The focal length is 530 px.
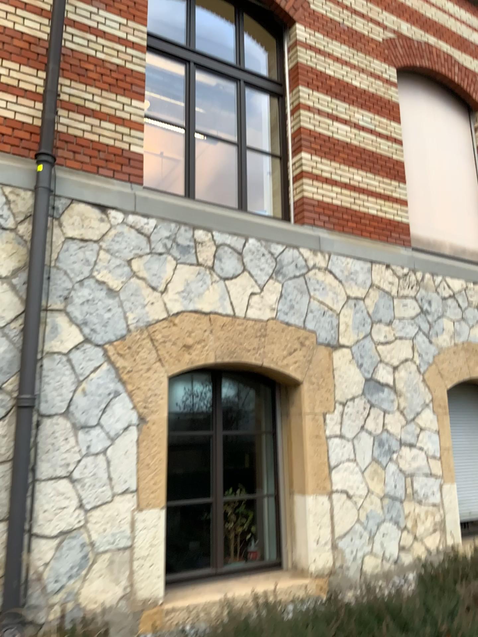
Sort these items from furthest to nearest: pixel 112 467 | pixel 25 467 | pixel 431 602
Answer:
pixel 112 467 → pixel 25 467 → pixel 431 602

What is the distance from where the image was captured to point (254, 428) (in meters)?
4.95

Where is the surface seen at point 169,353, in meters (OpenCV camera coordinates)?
(-0.54, 0.33, 4.19)

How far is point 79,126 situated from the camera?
4.29 meters

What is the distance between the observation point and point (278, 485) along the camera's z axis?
15.9 feet

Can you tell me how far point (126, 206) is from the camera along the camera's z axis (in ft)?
14.1

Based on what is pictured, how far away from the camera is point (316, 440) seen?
4.73 metres

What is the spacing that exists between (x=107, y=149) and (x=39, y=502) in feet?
9.05

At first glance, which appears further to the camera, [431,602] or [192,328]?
[192,328]

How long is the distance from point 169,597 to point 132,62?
14.5ft

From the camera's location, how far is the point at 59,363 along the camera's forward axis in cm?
373

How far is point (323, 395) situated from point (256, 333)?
0.88 metres

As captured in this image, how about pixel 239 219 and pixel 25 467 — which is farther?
pixel 239 219

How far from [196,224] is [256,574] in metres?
3.04

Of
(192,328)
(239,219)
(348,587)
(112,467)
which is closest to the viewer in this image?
(348,587)

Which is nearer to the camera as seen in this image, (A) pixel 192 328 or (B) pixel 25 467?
(B) pixel 25 467

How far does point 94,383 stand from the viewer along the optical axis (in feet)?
12.6

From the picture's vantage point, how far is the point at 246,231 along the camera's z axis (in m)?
4.85

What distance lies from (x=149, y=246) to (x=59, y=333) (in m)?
1.03

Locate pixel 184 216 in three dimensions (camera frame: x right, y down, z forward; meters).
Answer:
(-0.46, -0.81, 4.55)

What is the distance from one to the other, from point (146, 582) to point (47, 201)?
2828 mm

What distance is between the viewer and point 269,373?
15.5 ft

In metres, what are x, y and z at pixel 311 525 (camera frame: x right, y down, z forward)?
(0.63, 1.84, 4.59)
